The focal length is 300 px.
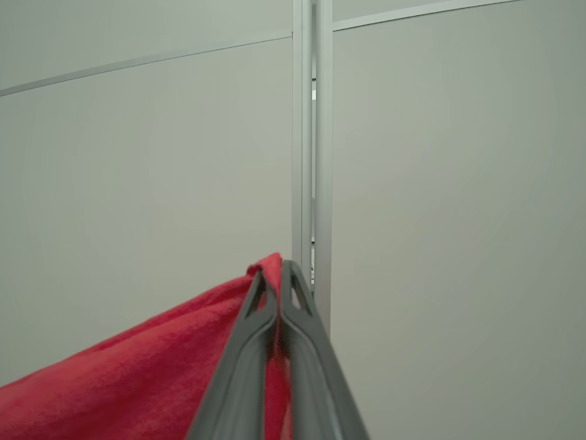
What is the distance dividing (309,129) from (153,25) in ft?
1.583

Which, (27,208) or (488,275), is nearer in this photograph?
(488,275)

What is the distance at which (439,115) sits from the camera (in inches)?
21.90

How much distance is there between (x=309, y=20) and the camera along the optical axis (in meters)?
0.620

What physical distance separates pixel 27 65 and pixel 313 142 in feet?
3.027

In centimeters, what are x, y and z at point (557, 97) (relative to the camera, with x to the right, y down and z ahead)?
(42.5, -19.7, 50.9)

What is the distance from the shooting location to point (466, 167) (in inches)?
21.03

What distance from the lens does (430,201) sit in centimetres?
54.3

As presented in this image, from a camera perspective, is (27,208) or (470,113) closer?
(470,113)

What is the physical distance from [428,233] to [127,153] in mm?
691

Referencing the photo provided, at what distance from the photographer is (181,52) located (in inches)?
27.45

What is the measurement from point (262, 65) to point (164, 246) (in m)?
0.443

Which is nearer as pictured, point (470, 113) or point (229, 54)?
point (470, 113)

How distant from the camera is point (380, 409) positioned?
521mm

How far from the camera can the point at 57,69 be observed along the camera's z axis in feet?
2.679

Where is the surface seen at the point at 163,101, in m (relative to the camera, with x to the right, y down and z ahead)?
(-0.305, -0.277, 0.707)

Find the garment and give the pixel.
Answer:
(129, 379)

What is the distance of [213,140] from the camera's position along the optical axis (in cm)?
65.9
